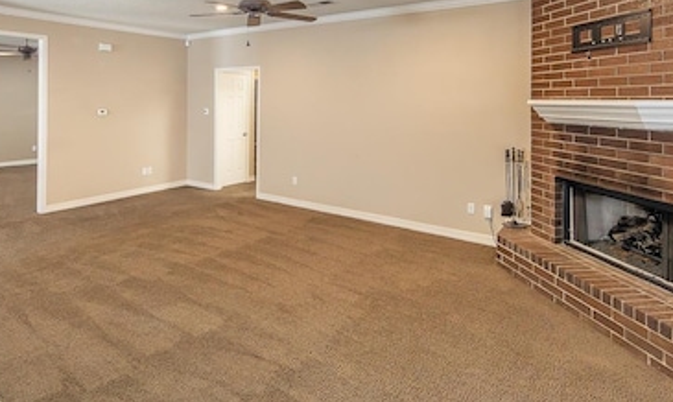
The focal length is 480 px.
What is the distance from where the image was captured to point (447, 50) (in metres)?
5.50

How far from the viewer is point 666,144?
3.45 meters

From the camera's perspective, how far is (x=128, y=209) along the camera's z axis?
610 cm

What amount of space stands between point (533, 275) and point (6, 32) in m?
6.00

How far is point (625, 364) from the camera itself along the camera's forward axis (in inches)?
124

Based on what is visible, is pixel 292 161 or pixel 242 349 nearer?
pixel 242 349

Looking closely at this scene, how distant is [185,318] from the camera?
313 centimetres

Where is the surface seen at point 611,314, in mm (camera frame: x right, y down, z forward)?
(1638, 692, 3433)

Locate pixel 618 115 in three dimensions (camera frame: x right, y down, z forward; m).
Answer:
(1.73, -0.56, 3.47)

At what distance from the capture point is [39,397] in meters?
2.15

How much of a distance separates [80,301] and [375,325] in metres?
2.09

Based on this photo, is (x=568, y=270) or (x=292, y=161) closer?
(x=568, y=270)

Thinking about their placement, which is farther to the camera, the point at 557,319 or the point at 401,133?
the point at 401,133

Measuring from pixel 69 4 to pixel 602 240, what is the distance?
5742 mm

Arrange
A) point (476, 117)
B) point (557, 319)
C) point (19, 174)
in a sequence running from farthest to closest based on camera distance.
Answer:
1. point (19, 174)
2. point (476, 117)
3. point (557, 319)

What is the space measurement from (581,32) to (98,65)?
5.60 meters

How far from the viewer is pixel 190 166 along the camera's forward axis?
789cm

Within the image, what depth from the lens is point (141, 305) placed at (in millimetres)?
3252

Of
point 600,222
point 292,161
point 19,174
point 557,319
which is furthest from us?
point 19,174

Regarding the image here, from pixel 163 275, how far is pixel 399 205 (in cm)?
311

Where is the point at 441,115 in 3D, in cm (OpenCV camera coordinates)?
(109, -97, 562)

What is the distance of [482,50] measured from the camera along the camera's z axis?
531cm

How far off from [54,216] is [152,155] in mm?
2059
